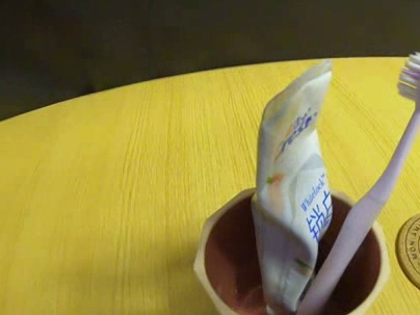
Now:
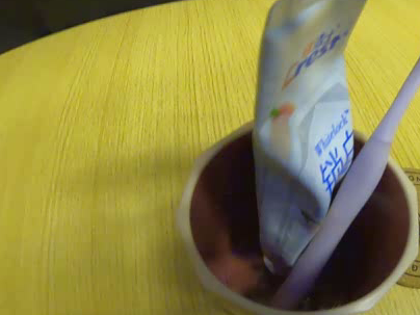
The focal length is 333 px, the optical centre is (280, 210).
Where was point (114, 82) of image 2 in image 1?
[170, 138]
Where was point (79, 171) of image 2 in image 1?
[145, 212]
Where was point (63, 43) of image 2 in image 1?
[111, 99]
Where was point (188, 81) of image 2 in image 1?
[240, 140]
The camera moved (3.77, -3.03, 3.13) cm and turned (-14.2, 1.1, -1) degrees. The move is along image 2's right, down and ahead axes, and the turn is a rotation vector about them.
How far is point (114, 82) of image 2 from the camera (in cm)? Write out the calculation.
In image 1: (170, 138)
Lens distortion: too large to triangulate
Depth ~ 27.1 cm
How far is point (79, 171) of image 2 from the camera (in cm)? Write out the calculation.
In image 1: (145, 212)
Lens distortion: too large to triangulate
Depth ~ 22.5 cm
